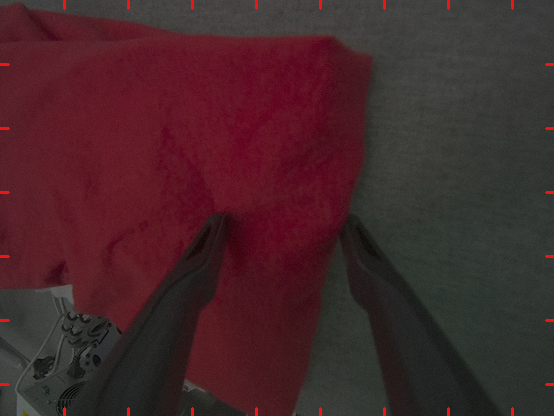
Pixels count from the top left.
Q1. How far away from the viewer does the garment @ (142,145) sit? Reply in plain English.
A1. It's roughly 11.5cm from the lens.

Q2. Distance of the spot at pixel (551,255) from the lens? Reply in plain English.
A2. Around 8.6cm.

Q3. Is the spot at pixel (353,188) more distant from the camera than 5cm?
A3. yes

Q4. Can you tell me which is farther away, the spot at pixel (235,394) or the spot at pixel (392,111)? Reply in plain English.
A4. The more distant is the spot at pixel (235,394).

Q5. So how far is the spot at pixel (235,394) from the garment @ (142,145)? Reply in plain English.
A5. 12.0cm

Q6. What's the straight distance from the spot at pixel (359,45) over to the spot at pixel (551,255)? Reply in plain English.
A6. Around 9.4cm, point to point.

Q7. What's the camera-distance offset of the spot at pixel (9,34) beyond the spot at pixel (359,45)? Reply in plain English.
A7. About 3.1cm.

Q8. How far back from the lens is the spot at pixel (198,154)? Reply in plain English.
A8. Approximately 11.4cm.

